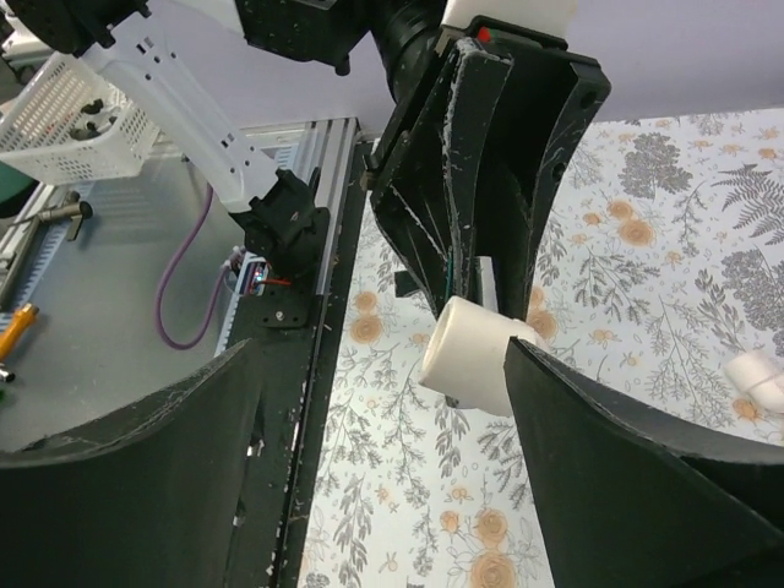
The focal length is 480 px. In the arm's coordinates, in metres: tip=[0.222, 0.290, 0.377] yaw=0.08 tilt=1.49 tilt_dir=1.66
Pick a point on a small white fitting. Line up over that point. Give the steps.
Small white fitting: at (469, 342)
Where the gripper would land: (443, 534)
Offset right in the picture ≈ 0.028 m
Offset up in the picture ≈ 0.010 m
Picture right, in the arm's axes = (cos(yaw), sin(yaw)) = (cos(0.08), sin(0.08)) = (0.997, 0.080)
Picture up, in the arm's axes = (-sin(yaw), cos(yaw)) = (-0.080, 0.997)
Move = offset right × picture right + offset up × picture up = 0.028 × (0.997, 0.080) + 0.010 × (-0.080, 0.997) = (0.027, 0.012) m
Goal = tip + move = (0.222, 0.290) + (0.027, 0.012) = (0.249, 0.302) m
Distance to move = √(0.027² + 0.012²) = 0.030 m
Lined up to begin with (within 0.02 m)? 0.030 ≥ 0.02, so no
